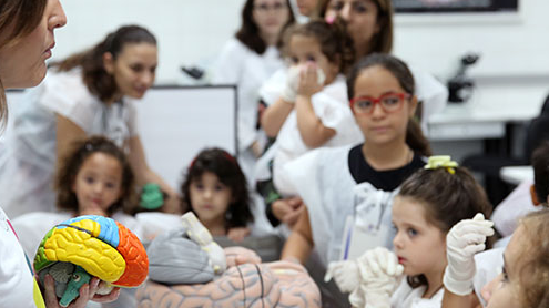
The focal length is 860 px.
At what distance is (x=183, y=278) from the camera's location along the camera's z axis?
5.46ft

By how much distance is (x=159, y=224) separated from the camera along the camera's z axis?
8.67 ft

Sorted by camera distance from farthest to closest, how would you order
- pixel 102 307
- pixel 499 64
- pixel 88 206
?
pixel 499 64
pixel 88 206
pixel 102 307

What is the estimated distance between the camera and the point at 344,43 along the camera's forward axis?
2.78 meters

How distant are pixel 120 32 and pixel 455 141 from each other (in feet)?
12.4

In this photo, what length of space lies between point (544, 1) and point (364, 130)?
489 centimetres

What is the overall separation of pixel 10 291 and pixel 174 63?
16.0 feet

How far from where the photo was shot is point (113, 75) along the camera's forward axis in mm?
3044

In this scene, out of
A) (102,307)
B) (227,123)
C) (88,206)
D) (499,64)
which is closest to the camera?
(102,307)

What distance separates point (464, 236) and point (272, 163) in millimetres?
1388

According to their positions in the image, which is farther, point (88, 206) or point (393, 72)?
point (88, 206)

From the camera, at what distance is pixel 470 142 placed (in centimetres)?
641

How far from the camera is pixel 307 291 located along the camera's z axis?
1.75 metres

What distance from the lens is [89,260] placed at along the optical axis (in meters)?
1.15

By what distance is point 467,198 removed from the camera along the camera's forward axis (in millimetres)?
1778

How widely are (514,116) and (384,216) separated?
4.19 meters

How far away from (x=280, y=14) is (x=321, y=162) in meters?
2.05

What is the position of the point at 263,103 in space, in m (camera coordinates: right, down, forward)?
(-0.04, -0.19, 3.24)

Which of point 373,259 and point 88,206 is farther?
point 88,206

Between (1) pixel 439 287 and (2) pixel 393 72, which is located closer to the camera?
(1) pixel 439 287

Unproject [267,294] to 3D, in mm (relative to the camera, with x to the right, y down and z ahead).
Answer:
(-13, 275, 1697)

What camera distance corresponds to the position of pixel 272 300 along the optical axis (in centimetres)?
170

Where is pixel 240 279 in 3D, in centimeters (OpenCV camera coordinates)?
(-7, 25, 168)
